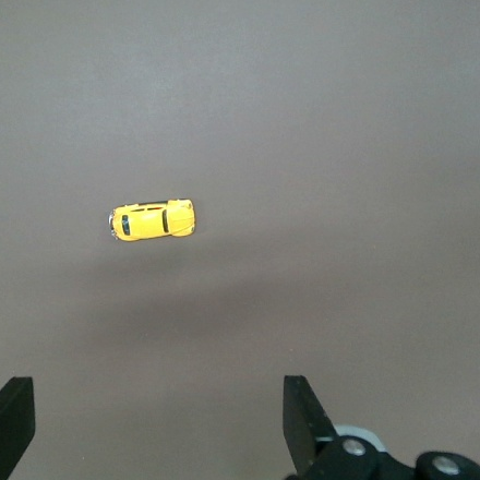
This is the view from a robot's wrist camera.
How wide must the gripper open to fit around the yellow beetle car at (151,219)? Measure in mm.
Looks like 46 millimeters.
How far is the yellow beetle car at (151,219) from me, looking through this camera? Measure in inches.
20.7 inches.
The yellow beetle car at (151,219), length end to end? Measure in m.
It comes to about 0.107 meters.
